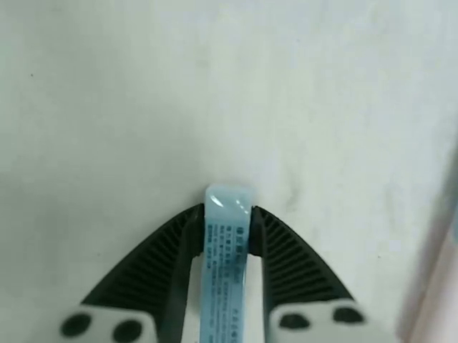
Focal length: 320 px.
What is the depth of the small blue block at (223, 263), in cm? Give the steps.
Physical size ≈ 1.8 cm
Opposite edges: (203, 263), (246, 265)
Apparent size = sqrt((246 - 203)^2 + (265 - 263)^2) = 43 px
Depth = focal length * physical size / apparent size = 320 * 1.8 / 43 = 13.4 cm
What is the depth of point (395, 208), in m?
0.15
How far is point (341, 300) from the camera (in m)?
0.09
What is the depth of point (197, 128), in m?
0.14
